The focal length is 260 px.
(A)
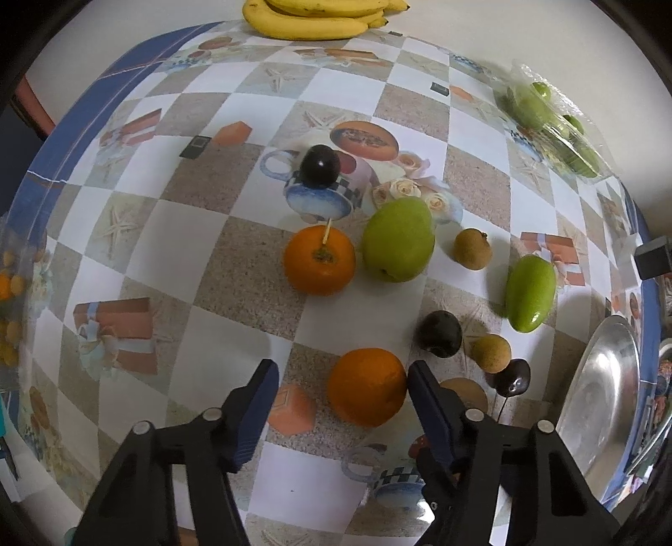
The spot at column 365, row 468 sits 12.8 centimetres from the camera.
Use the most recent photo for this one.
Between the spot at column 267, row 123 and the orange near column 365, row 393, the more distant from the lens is the spot at column 267, row 123.
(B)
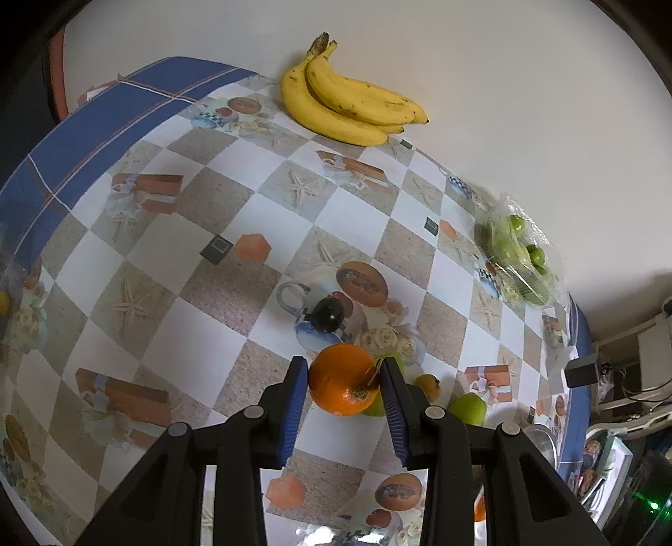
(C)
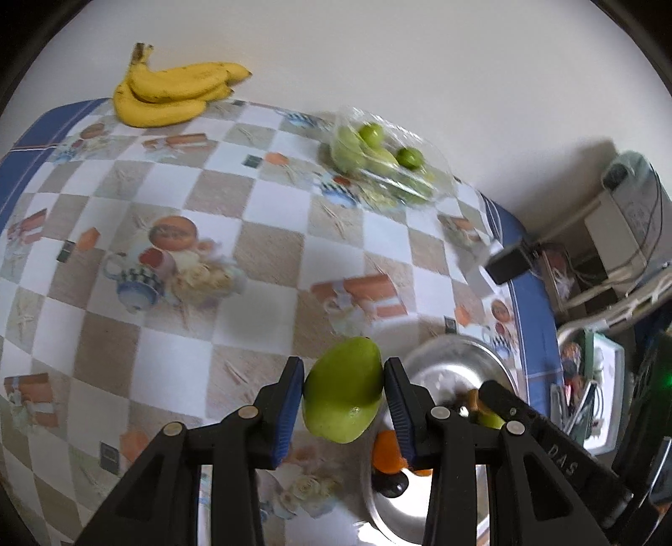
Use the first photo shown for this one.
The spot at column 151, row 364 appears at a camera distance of 12.6 centimetres.
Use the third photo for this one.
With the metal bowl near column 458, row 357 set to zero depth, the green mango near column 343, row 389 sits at -15.4 centimetres.
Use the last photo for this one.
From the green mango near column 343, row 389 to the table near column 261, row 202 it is 21.8 centimetres.
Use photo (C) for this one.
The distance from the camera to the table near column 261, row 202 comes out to 24.9 centimetres.
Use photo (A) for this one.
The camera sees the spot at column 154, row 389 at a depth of 12.3 centimetres.
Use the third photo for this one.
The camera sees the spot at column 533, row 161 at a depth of 37.6 centimetres.
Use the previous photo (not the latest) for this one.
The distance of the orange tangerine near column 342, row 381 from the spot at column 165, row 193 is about 23.1 centimetres.
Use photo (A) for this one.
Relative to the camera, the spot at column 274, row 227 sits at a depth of 15.0 centimetres.
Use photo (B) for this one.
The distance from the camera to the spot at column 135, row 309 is 15.4 centimetres.
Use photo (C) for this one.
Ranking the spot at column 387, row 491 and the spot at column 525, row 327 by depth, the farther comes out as the spot at column 525, row 327.
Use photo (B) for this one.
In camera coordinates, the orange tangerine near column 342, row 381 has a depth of 10.9 centimetres.
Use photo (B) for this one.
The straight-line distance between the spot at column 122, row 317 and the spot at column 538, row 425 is 45.2 centimetres.
